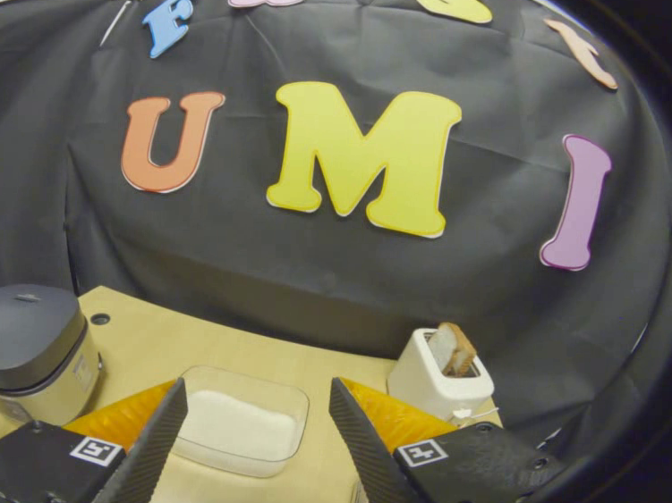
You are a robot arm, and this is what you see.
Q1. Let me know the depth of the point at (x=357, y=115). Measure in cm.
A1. 49.0 cm

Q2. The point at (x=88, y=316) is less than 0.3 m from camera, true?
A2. nope

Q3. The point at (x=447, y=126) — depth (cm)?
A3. 45.1 cm

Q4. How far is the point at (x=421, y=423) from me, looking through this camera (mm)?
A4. 94 mm

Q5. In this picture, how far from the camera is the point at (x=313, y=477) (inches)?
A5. 11.8 in

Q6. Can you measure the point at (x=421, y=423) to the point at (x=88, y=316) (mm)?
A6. 810 mm

